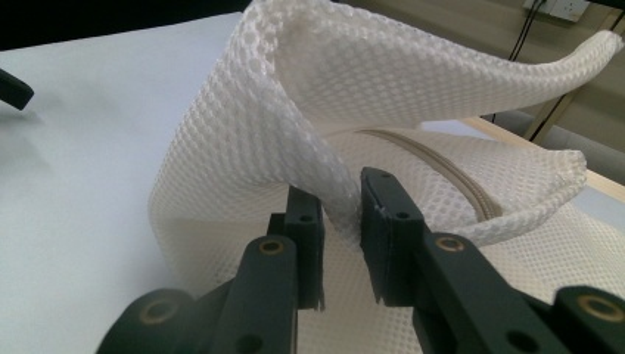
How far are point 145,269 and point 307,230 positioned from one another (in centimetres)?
17.4

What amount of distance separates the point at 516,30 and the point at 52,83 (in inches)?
56.66

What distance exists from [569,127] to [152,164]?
1479 mm

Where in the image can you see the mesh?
(367, 74)

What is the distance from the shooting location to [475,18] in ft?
4.205

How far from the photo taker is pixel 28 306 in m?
0.185

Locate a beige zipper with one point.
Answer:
(442, 165)

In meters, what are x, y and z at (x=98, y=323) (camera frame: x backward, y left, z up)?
(-0.181, 0.122, -0.083)

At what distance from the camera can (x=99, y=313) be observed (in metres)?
0.185

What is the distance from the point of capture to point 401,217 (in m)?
0.079

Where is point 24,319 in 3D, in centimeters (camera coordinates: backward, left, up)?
(-18.0, 16.2, -8.0)

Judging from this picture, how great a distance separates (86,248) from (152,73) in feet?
0.818

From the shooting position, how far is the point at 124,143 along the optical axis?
292 mm

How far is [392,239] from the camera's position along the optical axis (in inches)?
3.01

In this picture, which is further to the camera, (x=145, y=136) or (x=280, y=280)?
(x=145, y=136)

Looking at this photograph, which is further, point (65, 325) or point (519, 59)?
point (519, 59)

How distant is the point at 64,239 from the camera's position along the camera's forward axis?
0.713ft

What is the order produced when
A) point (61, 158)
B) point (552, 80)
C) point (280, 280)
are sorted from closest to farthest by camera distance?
point (280, 280) < point (552, 80) < point (61, 158)

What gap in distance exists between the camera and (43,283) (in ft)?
0.640
